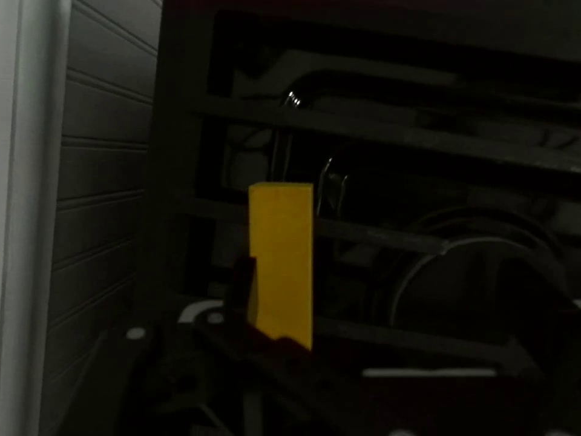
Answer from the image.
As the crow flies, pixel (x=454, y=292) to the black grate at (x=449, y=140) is 9.6 cm.
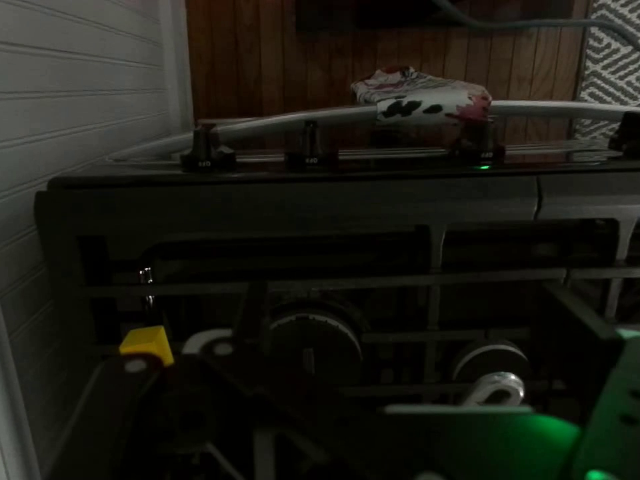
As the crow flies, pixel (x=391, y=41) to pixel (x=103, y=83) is 80.5 cm.
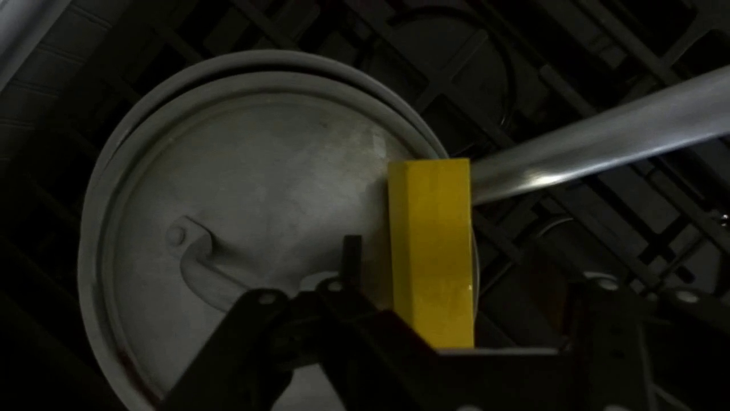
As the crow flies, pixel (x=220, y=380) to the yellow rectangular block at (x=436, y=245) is 9.7 cm.
